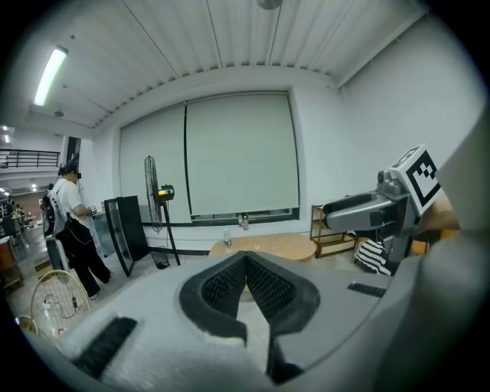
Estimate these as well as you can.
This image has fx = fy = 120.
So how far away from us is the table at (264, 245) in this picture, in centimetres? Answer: I'd estimate 107.5 cm.
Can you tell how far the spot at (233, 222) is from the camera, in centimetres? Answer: 192.4 cm.
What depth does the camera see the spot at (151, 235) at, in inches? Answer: The camera is 65.5 in from the spot at (151, 235).
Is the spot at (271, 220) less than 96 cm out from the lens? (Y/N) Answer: N
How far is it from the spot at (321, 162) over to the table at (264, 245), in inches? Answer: It comes to 55.4 in.
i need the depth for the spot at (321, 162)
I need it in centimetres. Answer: The spot at (321, 162) sits about 148.2 cm away.
